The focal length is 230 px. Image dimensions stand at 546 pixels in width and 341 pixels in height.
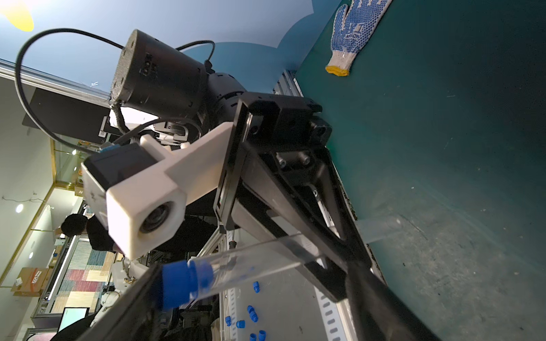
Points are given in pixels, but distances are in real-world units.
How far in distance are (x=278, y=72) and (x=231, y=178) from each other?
0.59 meters

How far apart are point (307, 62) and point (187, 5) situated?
0.32 m

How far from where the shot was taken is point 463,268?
27.5 cm

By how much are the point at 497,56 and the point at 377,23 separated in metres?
0.21

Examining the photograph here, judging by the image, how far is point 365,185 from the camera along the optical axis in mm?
388

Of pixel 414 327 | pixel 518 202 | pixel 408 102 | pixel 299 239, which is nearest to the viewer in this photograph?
pixel 414 327

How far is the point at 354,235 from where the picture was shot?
0.13m

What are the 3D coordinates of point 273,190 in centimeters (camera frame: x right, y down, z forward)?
(-0.1, 1.0, 13.7)

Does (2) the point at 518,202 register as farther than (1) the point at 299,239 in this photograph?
Yes

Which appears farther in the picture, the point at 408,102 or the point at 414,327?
the point at 408,102

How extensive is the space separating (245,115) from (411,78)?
32.0cm

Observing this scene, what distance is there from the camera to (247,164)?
0.473 ft

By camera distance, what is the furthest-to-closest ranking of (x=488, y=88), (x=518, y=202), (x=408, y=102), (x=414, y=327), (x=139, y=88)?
1. (x=408, y=102)
2. (x=488, y=88)
3. (x=518, y=202)
4. (x=139, y=88)
5. (x=414, y=327)

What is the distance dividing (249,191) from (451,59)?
1.075 ft

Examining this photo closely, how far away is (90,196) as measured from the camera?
93 mm

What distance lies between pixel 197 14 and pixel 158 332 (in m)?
0.62

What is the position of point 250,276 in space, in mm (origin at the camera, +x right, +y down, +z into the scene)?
(-11, 46, 112)

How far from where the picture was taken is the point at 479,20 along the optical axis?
29.2 cm

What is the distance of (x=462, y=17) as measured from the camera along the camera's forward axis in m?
0.31

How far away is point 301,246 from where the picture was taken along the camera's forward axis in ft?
0.41

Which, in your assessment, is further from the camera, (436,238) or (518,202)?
(436,238)

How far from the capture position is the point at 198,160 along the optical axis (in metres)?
0.14

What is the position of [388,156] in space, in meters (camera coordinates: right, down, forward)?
(0.171, -0.022, 0.365)
